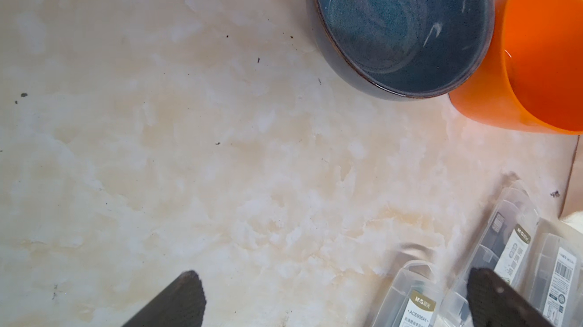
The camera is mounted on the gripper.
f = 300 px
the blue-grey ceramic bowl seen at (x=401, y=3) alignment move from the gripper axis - Right 2.4 inches, then up 2.3 inches
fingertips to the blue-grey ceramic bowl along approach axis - 8.3 inches
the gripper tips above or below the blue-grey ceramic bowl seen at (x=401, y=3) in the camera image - Below
